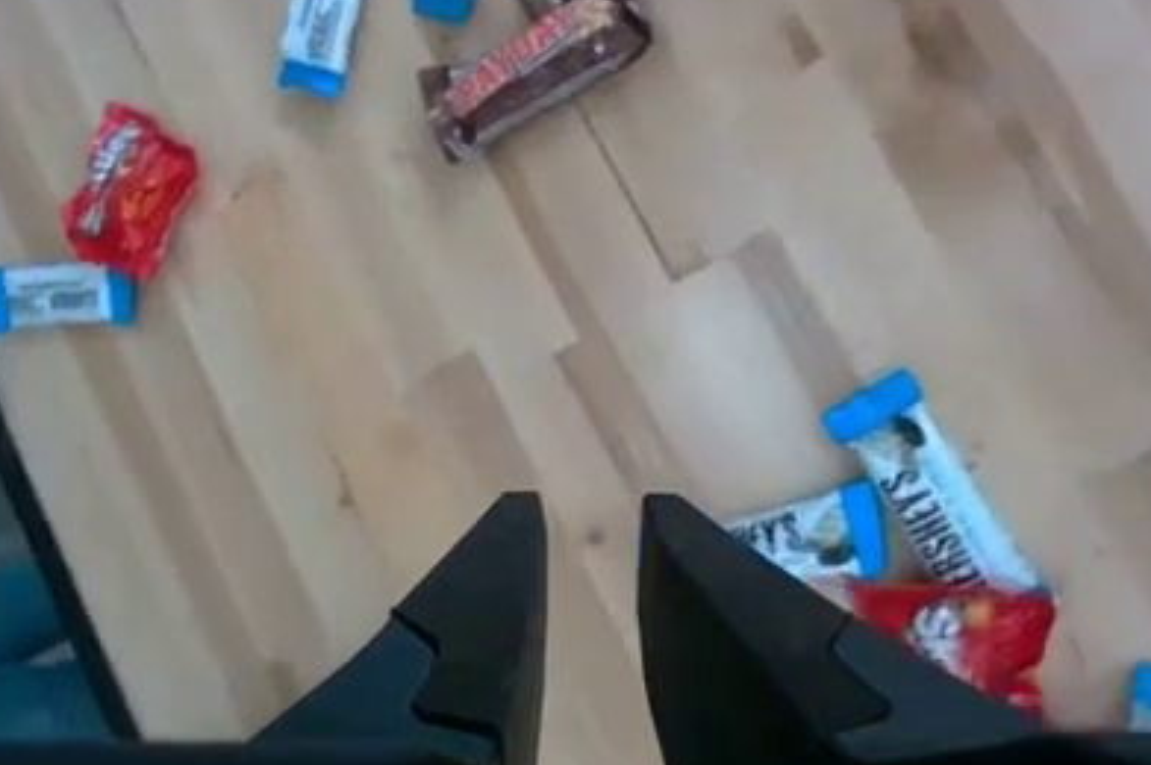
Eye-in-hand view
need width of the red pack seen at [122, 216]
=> 4.7 centimetres
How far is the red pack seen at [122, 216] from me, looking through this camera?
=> 45.3 centimetres
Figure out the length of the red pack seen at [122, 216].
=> 7.1 centimetres
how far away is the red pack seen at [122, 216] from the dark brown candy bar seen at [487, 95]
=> 19.3 centimetres
